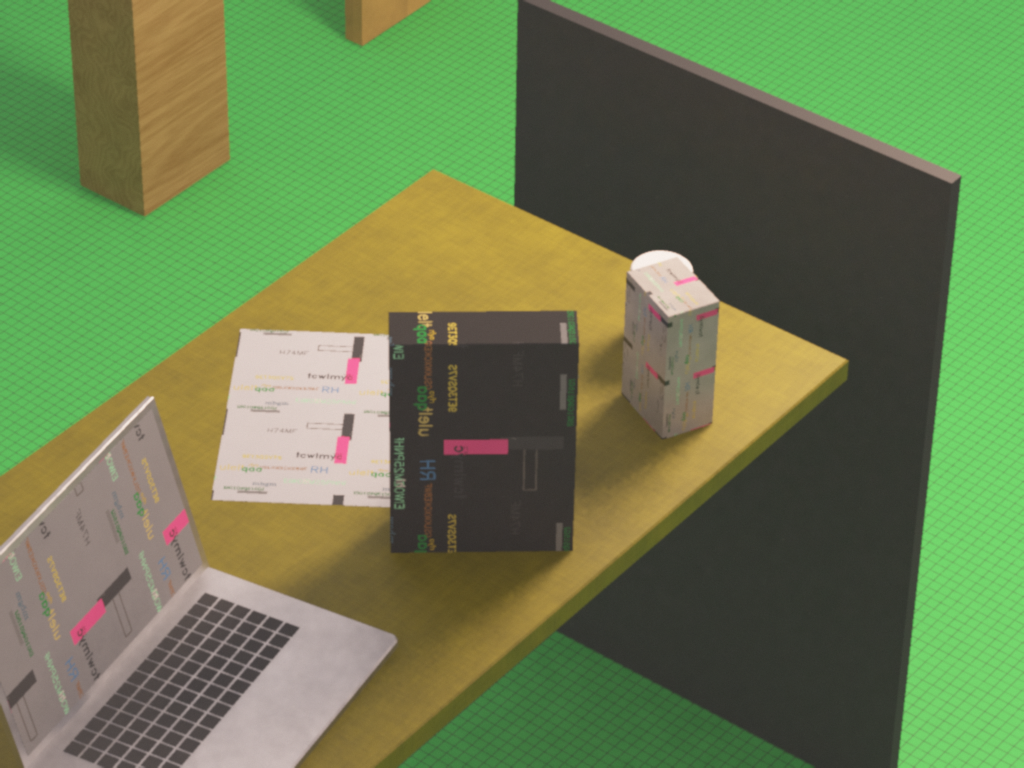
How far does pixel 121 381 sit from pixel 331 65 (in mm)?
880

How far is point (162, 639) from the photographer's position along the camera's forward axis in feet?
12.21

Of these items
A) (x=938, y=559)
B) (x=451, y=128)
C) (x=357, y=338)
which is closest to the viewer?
(x=357, y=338)

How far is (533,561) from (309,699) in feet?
1.03

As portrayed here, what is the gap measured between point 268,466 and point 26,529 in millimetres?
459

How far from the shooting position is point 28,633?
356.1cm

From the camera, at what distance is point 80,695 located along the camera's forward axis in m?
3.64

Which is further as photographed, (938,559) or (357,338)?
(938,559)

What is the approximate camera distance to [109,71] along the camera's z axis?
557.5cm

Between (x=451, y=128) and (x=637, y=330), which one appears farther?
(x=451, y=128)

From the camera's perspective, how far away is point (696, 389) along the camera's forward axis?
3.98 metres

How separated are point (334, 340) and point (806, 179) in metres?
0.58

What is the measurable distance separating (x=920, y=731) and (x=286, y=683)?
1.39 m

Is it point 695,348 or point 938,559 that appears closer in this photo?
point 695,348

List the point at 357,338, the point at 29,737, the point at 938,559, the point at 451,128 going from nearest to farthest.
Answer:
the point at 29,737
the point at 357,338
the point at 938,559
the point at 451,128

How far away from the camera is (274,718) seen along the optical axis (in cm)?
363.3

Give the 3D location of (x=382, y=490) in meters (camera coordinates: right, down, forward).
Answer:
(-0.137, 0.112, 3.927)

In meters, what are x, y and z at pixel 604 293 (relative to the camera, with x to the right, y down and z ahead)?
(0.105, -0.102, 4.207)

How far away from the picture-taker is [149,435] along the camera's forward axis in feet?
12.16

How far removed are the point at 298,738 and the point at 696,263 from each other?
1.06m

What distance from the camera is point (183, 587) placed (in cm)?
377.4

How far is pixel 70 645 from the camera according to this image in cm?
361.9

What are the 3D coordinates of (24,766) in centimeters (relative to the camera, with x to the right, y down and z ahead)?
(-46.8, 36.7, 357.1)
